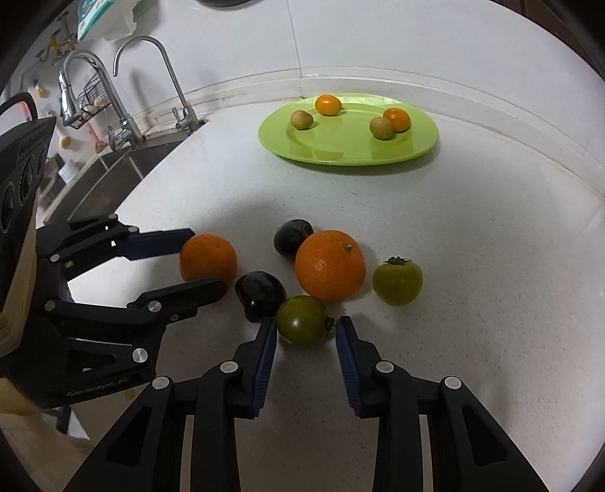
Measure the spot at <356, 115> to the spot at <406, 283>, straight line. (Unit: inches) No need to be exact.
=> 10 inches
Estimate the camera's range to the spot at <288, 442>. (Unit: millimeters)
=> 96 millimeters
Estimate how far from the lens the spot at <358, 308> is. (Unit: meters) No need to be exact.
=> 0.13 meters
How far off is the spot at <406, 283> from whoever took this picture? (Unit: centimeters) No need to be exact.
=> 11 centimeters
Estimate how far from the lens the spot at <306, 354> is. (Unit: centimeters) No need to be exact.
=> 12 centimeters
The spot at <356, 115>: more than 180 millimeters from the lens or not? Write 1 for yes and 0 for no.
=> 1
